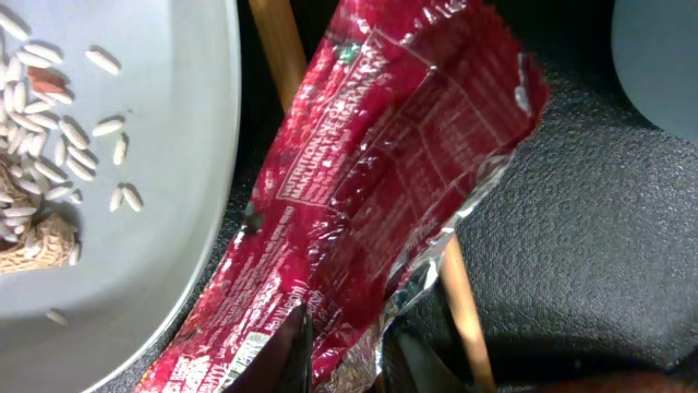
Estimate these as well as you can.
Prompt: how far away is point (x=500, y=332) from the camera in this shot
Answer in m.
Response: 0.105 metres

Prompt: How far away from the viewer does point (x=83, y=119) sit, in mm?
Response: 80 millimetres

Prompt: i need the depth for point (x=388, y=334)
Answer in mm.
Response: 79 millimetres

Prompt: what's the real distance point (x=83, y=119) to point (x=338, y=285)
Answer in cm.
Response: 6.9 centimetres

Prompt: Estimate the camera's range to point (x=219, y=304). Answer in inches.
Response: 3.3 inches

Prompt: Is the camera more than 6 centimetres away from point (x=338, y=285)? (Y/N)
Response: Y

